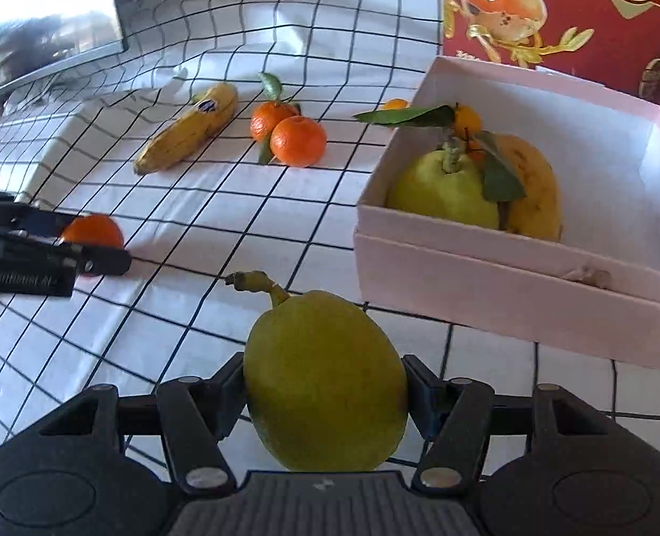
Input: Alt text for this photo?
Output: A black gripper holds a yellow-green fruit over a grid-patterned cloth, near a pink box and other fruit.
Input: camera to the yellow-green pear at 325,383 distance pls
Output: Approximately 102 millimetres.
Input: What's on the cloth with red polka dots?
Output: The cloth is white with black grid lines, not red polka dots; fruit and a box are on it.
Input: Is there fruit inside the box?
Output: Yes, there are several pieces of fruit inside the box.
